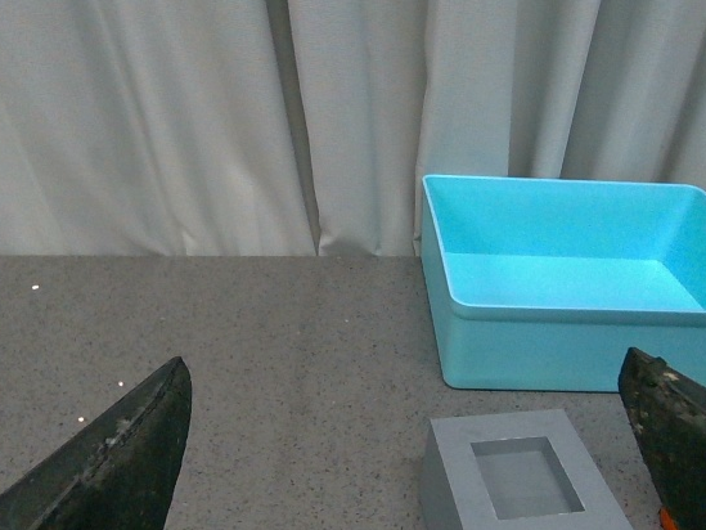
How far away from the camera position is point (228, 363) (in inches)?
18.46

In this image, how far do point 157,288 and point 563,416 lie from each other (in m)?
0.43

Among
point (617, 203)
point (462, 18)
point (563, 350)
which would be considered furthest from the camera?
point (617, 203)

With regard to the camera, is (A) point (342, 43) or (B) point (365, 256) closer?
(A) point (342, 43)

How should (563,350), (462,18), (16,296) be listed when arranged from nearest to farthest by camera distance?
(563,350) → (462,18) → (16,296)

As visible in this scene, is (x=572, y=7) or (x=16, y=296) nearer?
(x=572, y=7)

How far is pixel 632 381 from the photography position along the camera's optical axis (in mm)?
96

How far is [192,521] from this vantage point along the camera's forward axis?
0.34 meters

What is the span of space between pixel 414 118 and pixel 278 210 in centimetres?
18.4

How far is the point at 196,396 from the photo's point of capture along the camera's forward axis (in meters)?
0.43

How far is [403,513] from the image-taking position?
1.147 ft

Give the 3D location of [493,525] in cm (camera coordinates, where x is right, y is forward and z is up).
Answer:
(7.3, 26.5, -13.6)

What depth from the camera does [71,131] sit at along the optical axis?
528mm

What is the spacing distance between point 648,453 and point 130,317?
514mm

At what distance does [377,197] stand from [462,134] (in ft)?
0.39

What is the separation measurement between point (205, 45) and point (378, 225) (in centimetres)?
27.0

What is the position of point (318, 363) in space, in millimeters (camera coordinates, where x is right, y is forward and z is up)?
(-32, 472, -91)

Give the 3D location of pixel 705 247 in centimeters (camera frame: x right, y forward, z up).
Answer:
(39.1, 56.7, 1.9)

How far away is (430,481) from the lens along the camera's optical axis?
329 millimetres

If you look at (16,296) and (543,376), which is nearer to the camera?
(543,376)

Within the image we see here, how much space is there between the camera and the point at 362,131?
0.54m

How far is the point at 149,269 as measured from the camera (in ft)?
1.96

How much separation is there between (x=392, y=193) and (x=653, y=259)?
1.114ft
